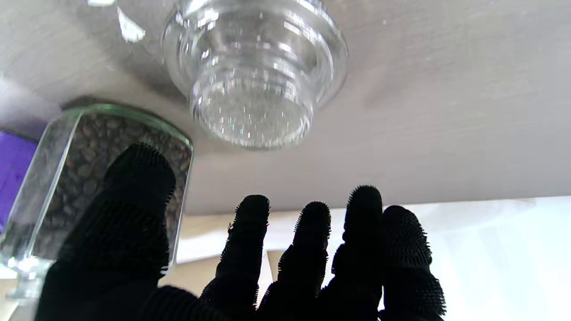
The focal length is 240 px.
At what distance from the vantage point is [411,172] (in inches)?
11.65

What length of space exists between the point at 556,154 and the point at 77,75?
1.393ft

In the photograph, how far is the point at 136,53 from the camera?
15.0 centimetres

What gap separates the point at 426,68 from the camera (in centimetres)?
14.8

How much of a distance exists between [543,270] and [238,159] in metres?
0.401

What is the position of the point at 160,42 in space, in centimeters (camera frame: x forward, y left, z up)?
(14.1, 6.9, 7.5)

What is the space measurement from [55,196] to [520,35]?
0.281 meters

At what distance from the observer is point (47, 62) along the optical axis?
0.160 metres

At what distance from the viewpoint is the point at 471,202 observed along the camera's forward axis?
36.4 cm

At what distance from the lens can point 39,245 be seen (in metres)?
0.143

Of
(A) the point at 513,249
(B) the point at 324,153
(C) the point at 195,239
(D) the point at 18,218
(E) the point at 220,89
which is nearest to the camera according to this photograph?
(E) the point at 220,89

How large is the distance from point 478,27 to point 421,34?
2.6cm

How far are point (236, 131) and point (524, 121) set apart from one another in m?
0.229

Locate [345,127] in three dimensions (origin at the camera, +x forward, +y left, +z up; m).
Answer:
(0.214, -0.058, 0.038)

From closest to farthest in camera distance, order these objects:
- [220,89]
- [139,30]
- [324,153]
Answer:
[220,89] → [139,30] → [324,153]

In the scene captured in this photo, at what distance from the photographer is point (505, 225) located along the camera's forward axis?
0.333 meters

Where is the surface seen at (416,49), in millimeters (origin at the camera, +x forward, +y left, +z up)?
(136, -77, 68)

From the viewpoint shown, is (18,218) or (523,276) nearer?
(18,218)

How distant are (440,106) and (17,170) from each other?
374 millimetres

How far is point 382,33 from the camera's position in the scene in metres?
0.128

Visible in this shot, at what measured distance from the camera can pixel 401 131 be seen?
0.214 meters

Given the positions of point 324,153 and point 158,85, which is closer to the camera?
point 158,85

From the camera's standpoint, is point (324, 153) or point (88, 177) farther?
point (324, 153)
